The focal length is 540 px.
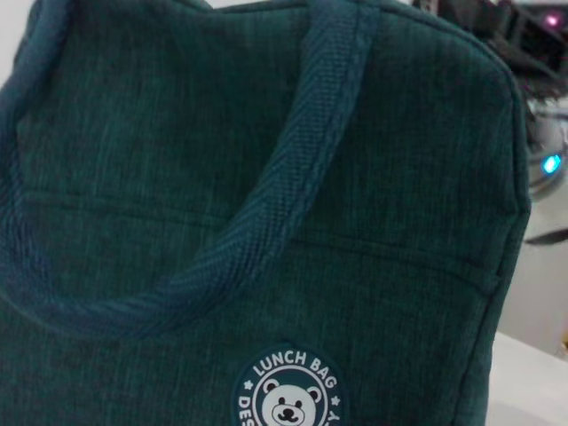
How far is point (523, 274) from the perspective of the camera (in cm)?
128.9

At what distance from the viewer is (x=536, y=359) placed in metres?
0.733

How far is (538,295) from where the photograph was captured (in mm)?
1294

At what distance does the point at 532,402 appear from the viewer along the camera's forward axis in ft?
1.840

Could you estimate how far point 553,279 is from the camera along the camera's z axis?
51.03 inches

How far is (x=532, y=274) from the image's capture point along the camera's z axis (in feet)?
4.262

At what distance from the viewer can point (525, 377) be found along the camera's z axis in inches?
25.25

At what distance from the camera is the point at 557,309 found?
1.286 metres
